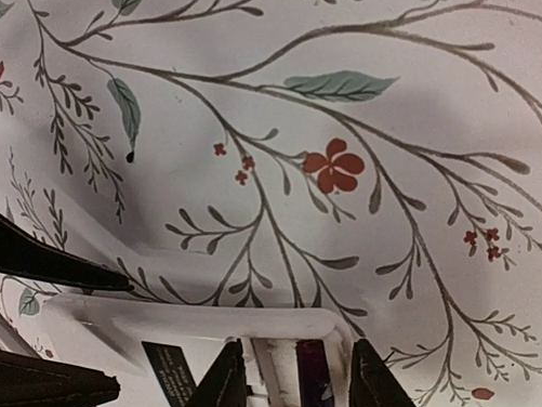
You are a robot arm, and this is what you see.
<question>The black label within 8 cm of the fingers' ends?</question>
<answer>Yes.</answer>
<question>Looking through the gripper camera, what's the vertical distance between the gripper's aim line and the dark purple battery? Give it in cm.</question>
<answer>Down 1.2 cm.</answer>
